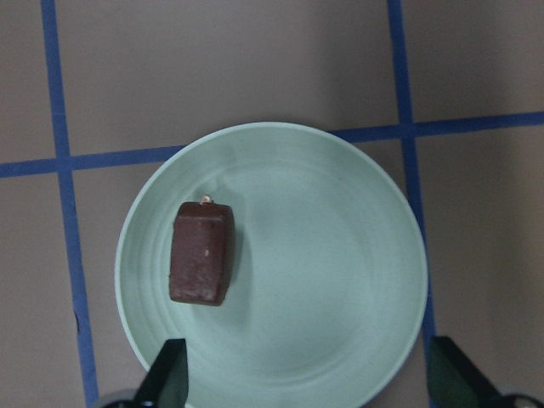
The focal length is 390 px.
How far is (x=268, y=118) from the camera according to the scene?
0.273m

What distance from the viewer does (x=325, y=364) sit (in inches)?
10.73

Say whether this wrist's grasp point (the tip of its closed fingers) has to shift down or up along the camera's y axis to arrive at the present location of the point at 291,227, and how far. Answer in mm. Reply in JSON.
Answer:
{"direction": "up", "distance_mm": 42}

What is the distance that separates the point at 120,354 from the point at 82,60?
0.674 ft

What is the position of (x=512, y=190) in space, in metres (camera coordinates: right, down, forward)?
(0.167, -0.009, 0.277)

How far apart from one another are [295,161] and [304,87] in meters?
0.052

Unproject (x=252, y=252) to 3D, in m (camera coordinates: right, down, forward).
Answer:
(-0.016, 0.034, 0.272)

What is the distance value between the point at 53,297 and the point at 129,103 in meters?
0.145

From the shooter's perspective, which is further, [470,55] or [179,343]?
[470,55]

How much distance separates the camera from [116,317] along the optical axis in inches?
10.83

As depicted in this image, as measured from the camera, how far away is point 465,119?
0.903 ft

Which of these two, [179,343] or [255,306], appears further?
[255,306]

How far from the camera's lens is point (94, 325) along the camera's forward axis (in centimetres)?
27.5

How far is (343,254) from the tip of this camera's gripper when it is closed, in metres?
0.120

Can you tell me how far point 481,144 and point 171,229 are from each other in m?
0.224

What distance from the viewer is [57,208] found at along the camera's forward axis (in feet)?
0.894

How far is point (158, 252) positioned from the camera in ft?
0.871

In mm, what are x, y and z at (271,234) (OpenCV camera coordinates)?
(-3, 21, 272)

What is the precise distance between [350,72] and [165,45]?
0.425ft

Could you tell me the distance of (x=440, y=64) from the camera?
27.4 cm

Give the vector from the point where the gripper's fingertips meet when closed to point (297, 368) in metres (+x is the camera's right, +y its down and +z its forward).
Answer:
(0.004, 0.056, 0.113)

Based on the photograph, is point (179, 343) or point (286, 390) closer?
point (179, 343)

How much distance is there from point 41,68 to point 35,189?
0.275 feet

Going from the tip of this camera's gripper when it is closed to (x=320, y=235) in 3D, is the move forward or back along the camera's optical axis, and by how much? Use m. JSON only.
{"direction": "forward", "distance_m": 0.112}

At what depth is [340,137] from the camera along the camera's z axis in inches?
10.78
